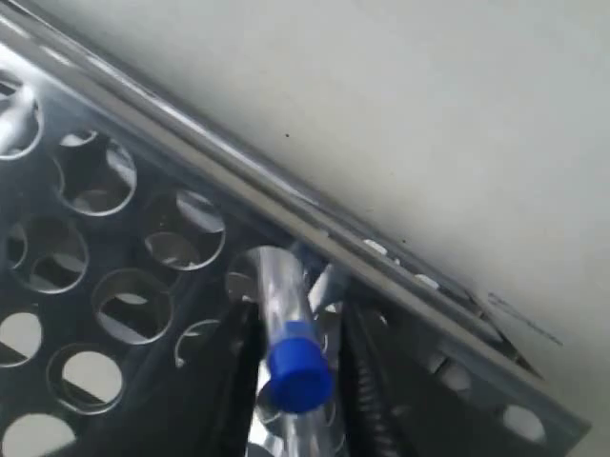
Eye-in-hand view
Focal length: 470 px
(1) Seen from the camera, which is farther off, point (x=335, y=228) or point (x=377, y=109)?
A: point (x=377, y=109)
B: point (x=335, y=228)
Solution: A: point (x=377, y=109)
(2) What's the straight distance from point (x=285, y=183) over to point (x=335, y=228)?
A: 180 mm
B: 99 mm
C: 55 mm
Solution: C: 55 mm
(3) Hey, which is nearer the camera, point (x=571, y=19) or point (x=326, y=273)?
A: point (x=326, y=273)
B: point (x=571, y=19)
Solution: A: point (x=326, y=273)
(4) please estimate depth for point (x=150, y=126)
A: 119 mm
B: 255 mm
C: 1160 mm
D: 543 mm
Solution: A: 119 mm
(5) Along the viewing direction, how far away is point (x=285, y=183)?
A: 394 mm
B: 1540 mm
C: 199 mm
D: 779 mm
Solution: C: 199 mm
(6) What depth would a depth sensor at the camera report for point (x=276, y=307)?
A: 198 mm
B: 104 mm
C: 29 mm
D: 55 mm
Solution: B: 104 mm
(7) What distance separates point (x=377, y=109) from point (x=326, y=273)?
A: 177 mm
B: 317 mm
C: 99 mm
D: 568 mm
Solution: C: 99 mm
